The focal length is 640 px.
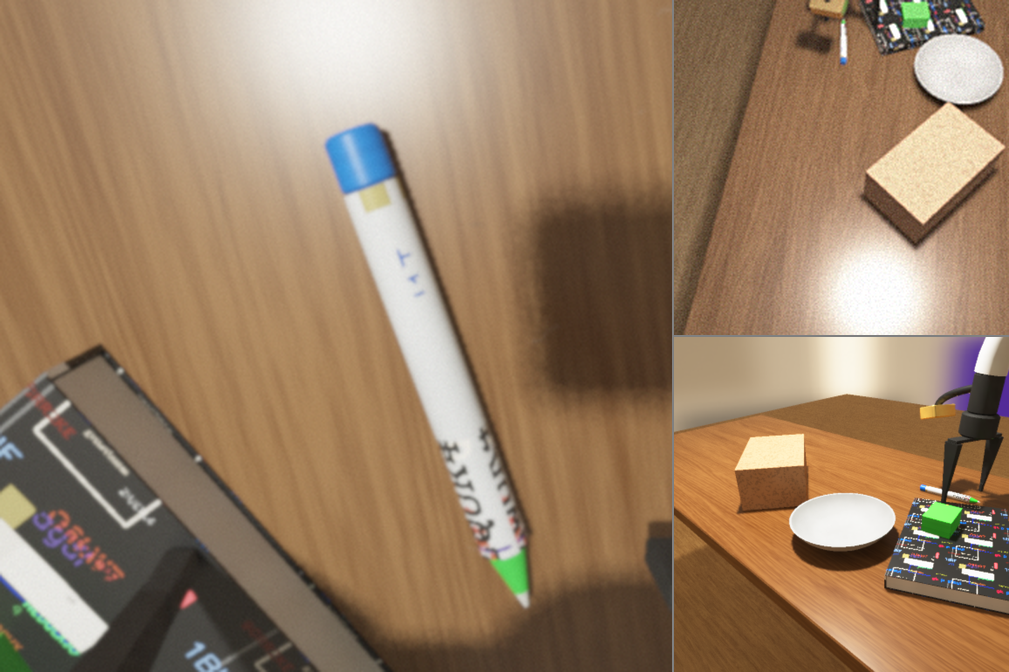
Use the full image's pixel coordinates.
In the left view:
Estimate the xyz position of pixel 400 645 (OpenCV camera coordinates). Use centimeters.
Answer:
(1.9, 8.9, 18.4)

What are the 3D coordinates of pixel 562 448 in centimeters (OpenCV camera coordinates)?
(5.7, 2.9, 15.6)

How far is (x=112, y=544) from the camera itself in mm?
165

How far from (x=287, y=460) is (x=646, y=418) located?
0.093 metres

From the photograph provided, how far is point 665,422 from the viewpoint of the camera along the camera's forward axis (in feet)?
0.487

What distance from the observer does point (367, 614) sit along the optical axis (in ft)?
0.601

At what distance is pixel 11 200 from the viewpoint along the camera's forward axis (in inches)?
6.70

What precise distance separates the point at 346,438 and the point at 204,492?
40 millimetres

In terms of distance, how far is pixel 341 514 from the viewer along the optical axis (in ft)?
0.577

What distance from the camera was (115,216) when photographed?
0.165m

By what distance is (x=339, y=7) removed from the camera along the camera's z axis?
140 mm

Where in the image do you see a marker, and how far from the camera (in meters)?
[429, 346], 0.143 meters

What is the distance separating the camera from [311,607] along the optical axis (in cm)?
18.0

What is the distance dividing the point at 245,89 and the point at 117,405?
0.083 m
